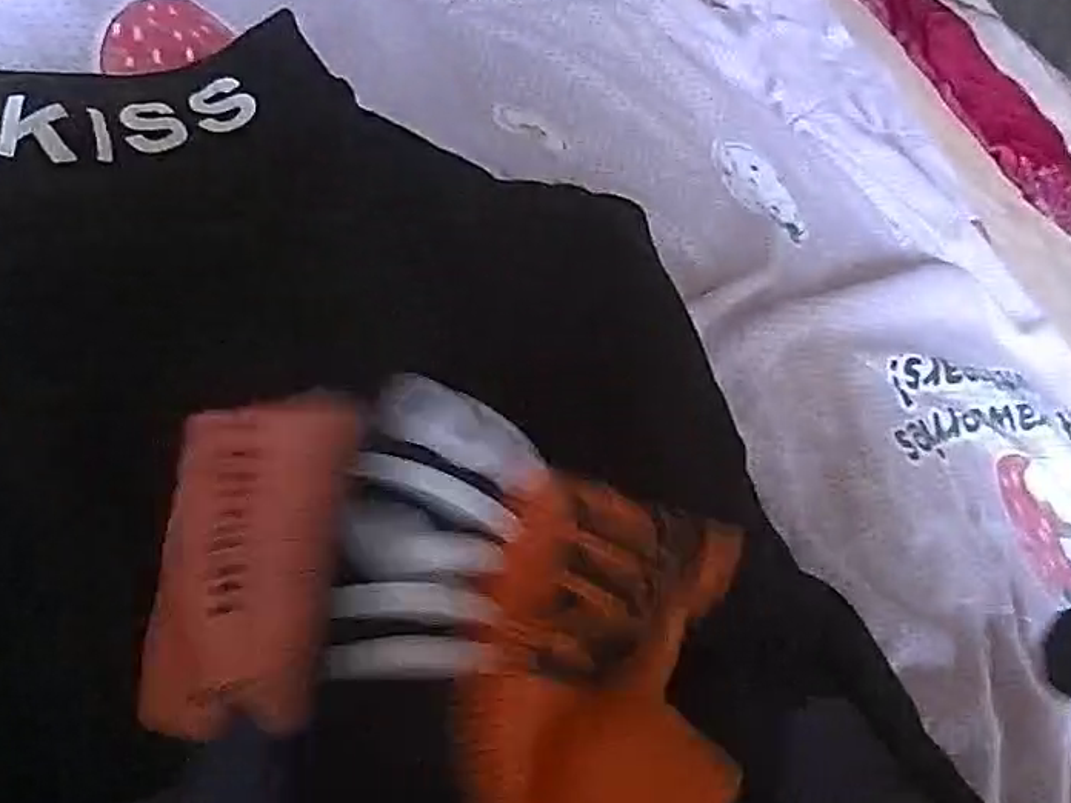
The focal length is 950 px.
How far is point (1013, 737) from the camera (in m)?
0.302
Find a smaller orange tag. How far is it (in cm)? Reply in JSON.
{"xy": [250, 546], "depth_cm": 18.7}
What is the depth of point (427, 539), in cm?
20.4
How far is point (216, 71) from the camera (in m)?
0.260
